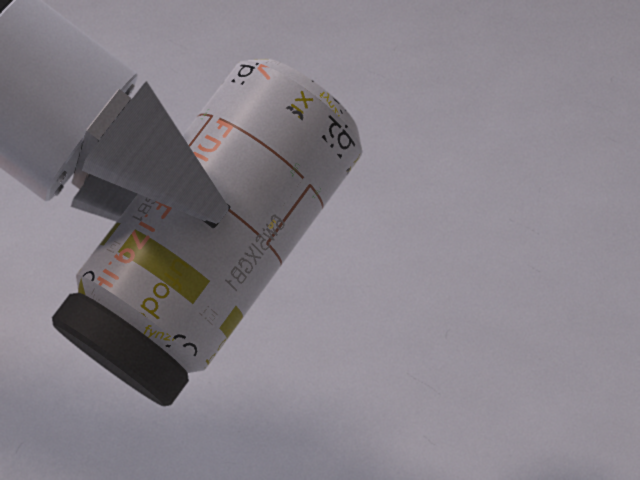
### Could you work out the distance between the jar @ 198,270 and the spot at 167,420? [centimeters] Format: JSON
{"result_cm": 25.0}

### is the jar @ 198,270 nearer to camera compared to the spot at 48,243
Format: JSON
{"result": true}

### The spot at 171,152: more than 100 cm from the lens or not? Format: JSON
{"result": false}

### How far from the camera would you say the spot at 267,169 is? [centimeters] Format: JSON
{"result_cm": 55.6}

